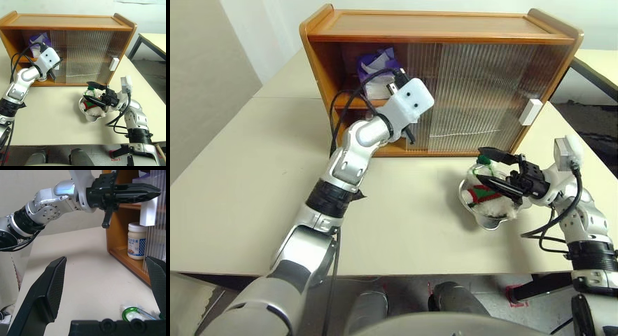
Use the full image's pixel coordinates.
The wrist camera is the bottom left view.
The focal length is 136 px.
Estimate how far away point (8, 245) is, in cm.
31.3
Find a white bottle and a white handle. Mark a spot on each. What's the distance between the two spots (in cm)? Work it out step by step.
White bottle: at (137, 245), depth ≈ 33.6 cm
White handle: at (148, 212), depth ≈ 22.5 cm
Difference across the image ≈ 5.2 cm
Depth difference = 33.6 − 22.5 = 11.1 cm
Total distance = √(difference across the image² + depth difference²) = √(5.2² + 11.1²) = 12.3 cm
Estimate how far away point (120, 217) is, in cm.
38.7
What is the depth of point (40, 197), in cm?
27.1
